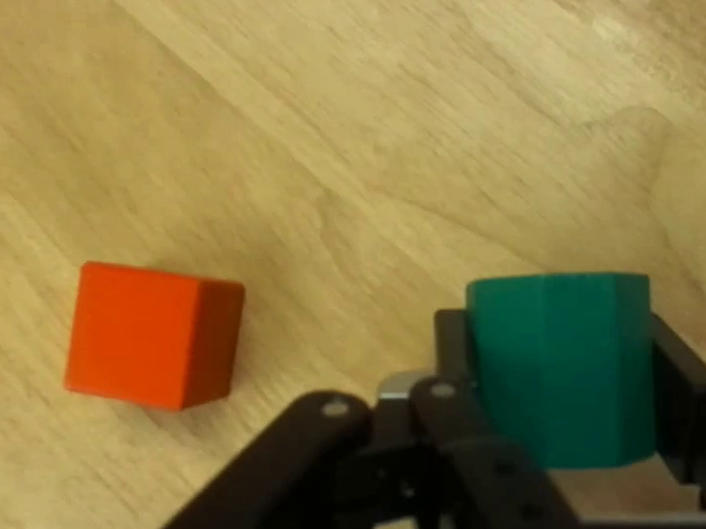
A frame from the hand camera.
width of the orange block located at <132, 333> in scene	4 centimetres
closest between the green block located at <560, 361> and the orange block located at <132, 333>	The green block
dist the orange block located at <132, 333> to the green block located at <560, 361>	11 centimetres
